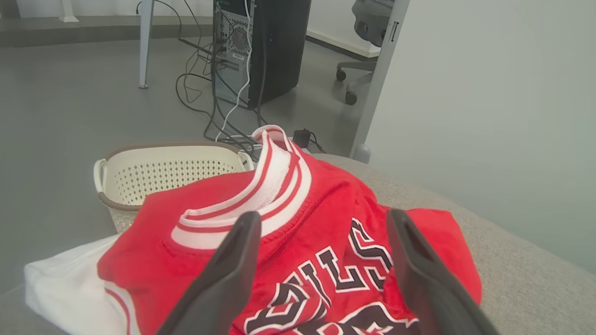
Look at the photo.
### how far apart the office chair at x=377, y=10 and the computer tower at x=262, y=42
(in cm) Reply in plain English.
A straight line from the office chair at x=377, y=10 to the computer tower at x=262, y=42 would be 63.4 centimetres long.

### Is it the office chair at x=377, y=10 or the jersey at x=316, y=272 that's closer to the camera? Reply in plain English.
Of the two, the office chair at x=377, y=10 and the jersey at x=316, y=272, the one nearest the camera is the jersey.

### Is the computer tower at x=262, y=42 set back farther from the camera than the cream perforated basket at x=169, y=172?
Yes.

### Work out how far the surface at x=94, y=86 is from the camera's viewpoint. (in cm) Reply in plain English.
From the lens, the surface at x=94, y=86 is about 149.4 centimetres away.

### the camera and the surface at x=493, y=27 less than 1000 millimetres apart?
Yes.

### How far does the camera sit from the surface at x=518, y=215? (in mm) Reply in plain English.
The surface at x=518, y=215 is at a depth of 555 millimetres.

